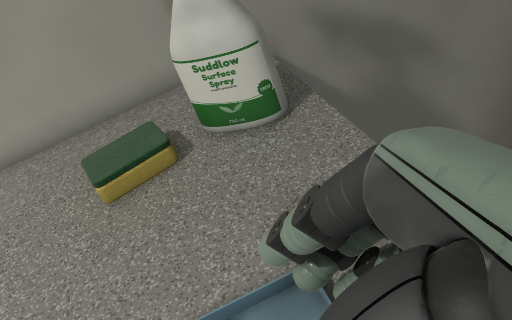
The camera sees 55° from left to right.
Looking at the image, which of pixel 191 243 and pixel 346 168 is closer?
pixel 346 168

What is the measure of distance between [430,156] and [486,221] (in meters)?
0.032

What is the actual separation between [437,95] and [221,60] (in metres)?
0.537

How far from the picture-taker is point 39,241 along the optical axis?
1.700 feet

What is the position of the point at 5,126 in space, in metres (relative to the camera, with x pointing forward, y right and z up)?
(0.646, -0.330, 0.044)

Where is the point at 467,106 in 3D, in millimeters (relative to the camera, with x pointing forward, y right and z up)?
(936, 404, 102)

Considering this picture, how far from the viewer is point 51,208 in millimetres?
560

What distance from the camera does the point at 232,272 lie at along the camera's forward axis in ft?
1.323

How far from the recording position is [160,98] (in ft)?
2.269

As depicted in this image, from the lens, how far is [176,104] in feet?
2.174

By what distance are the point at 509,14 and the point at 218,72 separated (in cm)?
61.9

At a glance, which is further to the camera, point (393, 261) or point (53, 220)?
point (53, 220)

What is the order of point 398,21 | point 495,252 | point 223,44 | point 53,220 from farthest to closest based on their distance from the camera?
point 398,21 → point 53,220 → point 223,44 → point 495,252

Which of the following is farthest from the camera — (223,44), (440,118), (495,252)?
(440,118)

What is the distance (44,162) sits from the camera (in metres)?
0.651

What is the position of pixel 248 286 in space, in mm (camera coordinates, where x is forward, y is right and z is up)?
(387, -6, -100)

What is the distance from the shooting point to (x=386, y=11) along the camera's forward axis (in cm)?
76.8

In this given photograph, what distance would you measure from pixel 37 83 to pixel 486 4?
2.369ft

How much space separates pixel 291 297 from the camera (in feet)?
1.195

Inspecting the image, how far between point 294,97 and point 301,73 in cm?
19.6

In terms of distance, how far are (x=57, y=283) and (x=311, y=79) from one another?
1.601ft

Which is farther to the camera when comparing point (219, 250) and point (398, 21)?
point (398, 21)

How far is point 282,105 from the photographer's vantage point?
0.549 metres
